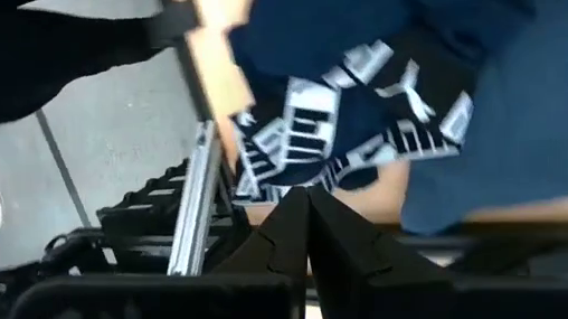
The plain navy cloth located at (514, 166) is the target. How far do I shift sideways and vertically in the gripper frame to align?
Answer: right 133 millimeters; down 33 millimeters
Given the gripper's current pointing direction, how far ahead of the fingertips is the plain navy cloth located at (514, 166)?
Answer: 95 millimeters
